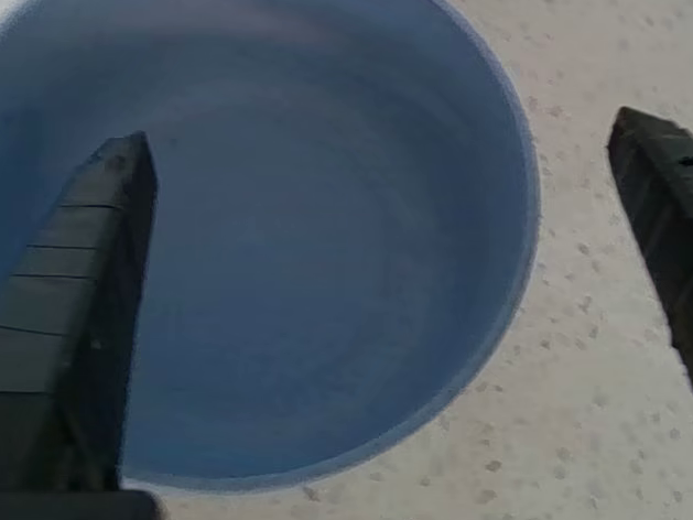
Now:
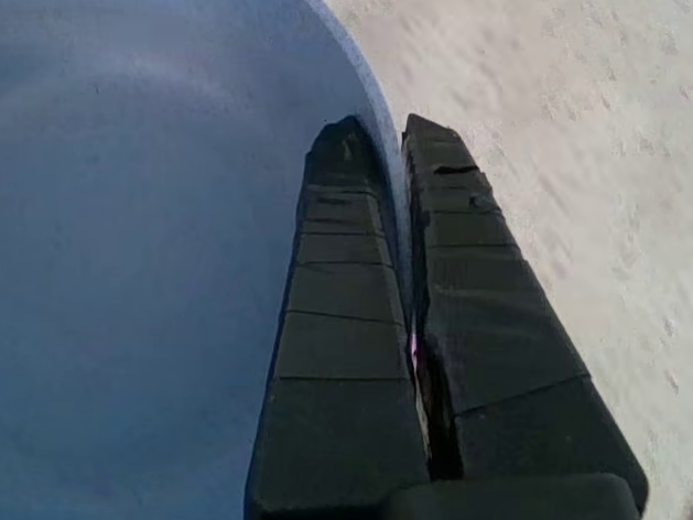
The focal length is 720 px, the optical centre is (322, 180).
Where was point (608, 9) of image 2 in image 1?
[648, 81]
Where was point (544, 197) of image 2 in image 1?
[580, 260]
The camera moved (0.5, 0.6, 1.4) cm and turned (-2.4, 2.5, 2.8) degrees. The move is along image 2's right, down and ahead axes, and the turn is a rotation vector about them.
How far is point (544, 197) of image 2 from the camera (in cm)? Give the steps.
In image 1: (580, 260)
Lens distortion: small
Without the rotation = (580, 260) rotated by (2.4, -2.5, -2.8) degrees = (547, 217)
Disparity in y = 217 - 197 = 20 px
Pixels from centre = 217 - 180 = 37 px
Depth = (focal length * move down - pixels from centre * move ahead) / disparity = (720 * 0.6 - 37 * 1.4) / 20 = (432 - 51.8) / 20 = 380.2 / 20 = 19.0 cm
